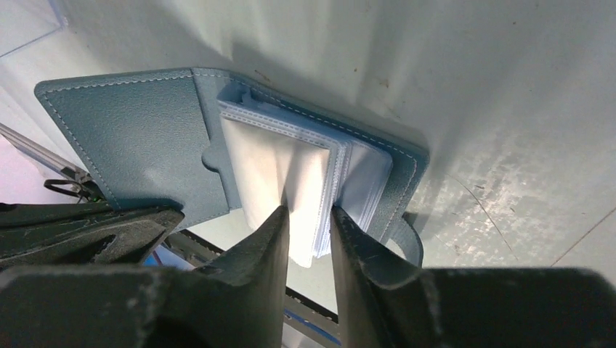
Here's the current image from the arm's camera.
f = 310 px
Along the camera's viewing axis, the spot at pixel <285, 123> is 4.6 inches out.
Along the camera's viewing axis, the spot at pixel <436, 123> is 3.8 inches out.
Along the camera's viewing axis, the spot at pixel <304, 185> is 5.2 inches out.
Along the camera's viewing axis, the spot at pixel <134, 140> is 5.7 inches out.
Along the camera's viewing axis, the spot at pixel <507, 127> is 3.4 inches out.
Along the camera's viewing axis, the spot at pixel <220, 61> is 5.0 inches out.
